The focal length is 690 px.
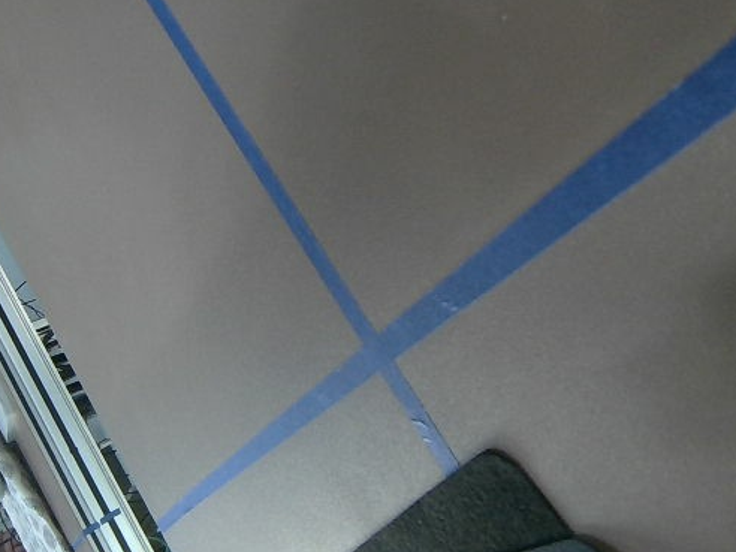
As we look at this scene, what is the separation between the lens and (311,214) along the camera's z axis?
23.6 cm

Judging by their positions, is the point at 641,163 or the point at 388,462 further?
the point at 388,462

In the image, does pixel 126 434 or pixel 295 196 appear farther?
pixel 126 434

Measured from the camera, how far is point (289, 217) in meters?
0.247

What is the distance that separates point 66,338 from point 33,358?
2.141 ft

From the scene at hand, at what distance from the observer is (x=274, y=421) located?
31.8 centimetres

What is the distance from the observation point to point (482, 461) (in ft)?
0.695

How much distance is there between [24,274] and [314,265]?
43.2 cm

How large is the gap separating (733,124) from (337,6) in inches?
4.32

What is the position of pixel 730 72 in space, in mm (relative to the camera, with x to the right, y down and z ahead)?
(64, -36, 121)

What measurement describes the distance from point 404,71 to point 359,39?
18mm

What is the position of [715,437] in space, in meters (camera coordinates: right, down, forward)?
(0.076, 0.035, 0.151)

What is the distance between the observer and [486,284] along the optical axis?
0.609ft

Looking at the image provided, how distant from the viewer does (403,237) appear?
0.204 m

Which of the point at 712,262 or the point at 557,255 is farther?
the point at 557,255

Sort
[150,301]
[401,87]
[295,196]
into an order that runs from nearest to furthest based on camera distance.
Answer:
[401,87], [295,196], [150,301]

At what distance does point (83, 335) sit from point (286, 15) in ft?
1.243

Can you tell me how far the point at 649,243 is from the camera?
0.477 ft

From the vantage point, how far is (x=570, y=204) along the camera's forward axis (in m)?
0.156

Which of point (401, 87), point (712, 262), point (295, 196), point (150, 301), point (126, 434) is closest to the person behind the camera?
point (712, 262)

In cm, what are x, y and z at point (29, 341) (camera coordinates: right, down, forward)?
(-55.4, 10.8, 112.9)

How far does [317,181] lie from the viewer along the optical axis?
226mm

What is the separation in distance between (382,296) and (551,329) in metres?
0.064
